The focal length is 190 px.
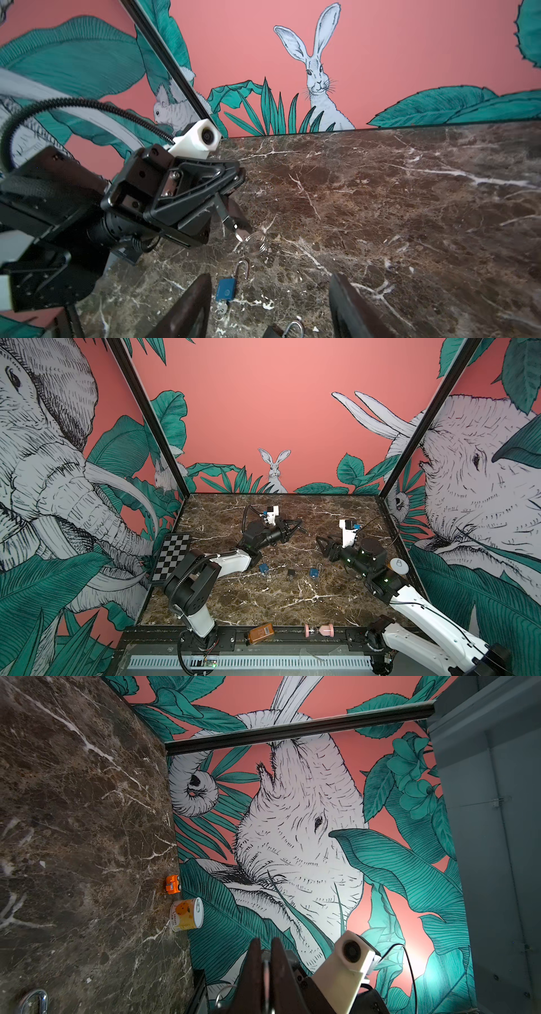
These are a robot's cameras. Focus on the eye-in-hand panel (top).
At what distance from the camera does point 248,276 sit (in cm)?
37.9

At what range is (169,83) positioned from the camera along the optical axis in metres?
0.75

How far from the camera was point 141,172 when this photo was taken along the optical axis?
0.18 m

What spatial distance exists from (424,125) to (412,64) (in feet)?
0.47

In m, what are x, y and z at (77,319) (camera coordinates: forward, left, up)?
(0.496, 0.501, -0.354)

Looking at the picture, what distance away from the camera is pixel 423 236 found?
0.30 meters

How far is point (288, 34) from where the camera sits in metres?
0.49

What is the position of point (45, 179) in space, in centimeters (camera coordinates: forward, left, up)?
(16.7, 19.8, -0.3)

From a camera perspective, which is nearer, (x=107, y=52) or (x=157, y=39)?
(x=107, y=52)

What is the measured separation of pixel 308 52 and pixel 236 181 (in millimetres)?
469

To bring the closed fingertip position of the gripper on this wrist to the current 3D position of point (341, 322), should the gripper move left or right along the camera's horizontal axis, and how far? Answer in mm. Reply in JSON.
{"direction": "right", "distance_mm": 30}

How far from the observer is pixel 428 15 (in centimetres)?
35.4

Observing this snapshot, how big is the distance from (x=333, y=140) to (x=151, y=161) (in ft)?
1.56

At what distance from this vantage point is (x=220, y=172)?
170 millimetres

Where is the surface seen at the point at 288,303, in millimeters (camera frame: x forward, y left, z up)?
(316, -34, -201)

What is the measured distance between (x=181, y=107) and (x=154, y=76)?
0.450 feet

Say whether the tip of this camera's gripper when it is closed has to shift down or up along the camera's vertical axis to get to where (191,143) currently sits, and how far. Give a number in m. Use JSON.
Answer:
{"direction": "up", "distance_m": 0.087}

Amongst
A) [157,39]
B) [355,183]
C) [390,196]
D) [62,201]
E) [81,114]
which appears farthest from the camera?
[157,39]

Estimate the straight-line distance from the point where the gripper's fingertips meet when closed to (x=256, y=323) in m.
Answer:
0.29

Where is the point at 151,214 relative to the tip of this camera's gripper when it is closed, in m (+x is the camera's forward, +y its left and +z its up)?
(0.064, 0.097, 0.020)

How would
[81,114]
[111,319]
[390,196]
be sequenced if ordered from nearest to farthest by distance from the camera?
[390,196] → [111,319] → [81,114]

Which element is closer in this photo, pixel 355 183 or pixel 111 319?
pixel 355 183

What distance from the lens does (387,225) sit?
13.14 inches

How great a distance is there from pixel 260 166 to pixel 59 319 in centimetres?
69.2

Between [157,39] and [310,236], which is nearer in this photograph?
[310,236]

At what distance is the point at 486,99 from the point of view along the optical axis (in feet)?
1.28

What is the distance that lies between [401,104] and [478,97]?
5.27 inches
